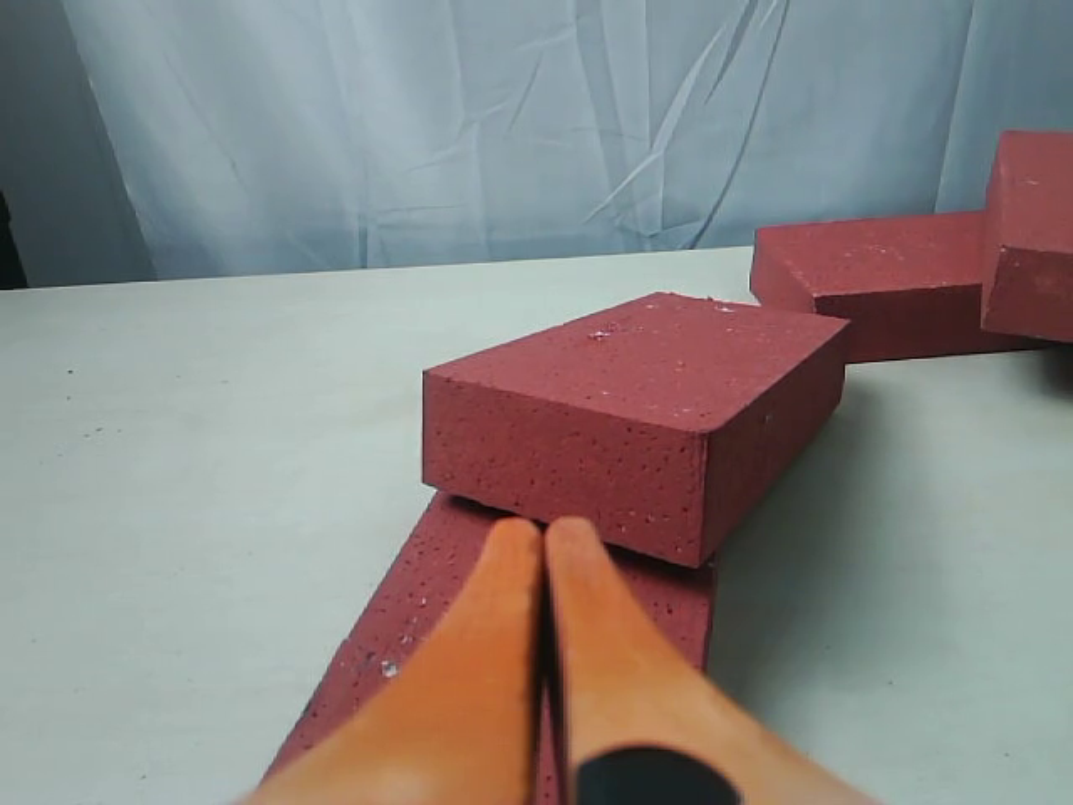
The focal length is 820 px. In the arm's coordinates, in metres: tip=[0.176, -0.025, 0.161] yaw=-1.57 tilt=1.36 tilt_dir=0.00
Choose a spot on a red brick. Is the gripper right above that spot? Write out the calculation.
Red brick: at (560, 436)
Spot straight below the gripper: below the image
Error right in the image ≈ 0.009 m
Error up in the image ≈ 0.157 m
Image right, in the arm's axes = (cos(yaw), sin(yaw)) = (cos(-1.57), sin(-1.57)) = (0.001, -1.000)
Image up, in the arm's axes = (-sin(yaw), cos(yaw)) = (1.000, 0.001)
Move = error right × image right + error up × image up = 0.009 × (0.001, -1.000) + 0.157 × (1.000, 0.001) = (0.157, -0.009) m
Target = tip + move = (0.176, -0.025) + (0.157, -0.009) = (0.333, -0.034) m
Length of the move = √(0.157² + (-0.009)²) = 0.157 m
Lined up (within 0.02 m)? 0.157 ≥ 0.02, so no
